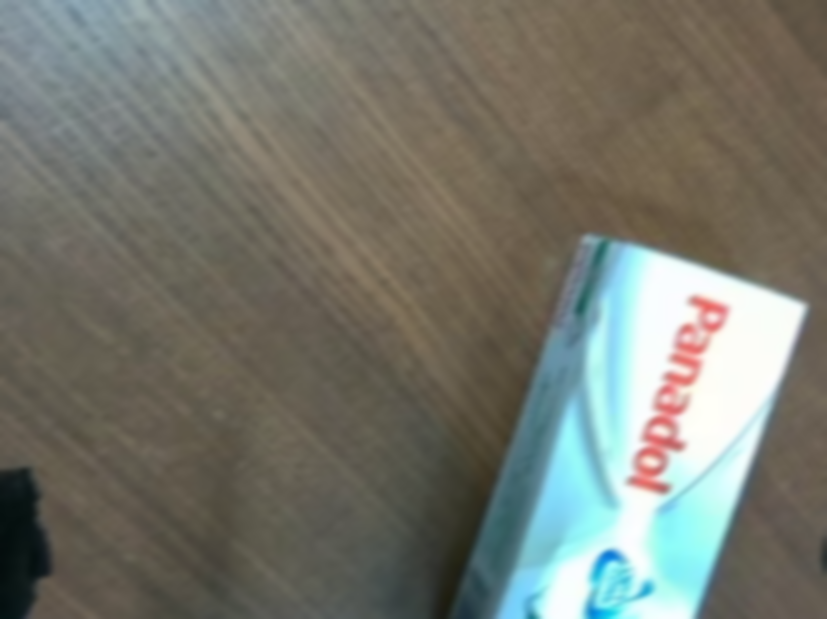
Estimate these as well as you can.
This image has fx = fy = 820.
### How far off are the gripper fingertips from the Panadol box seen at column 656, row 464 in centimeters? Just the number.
11.1

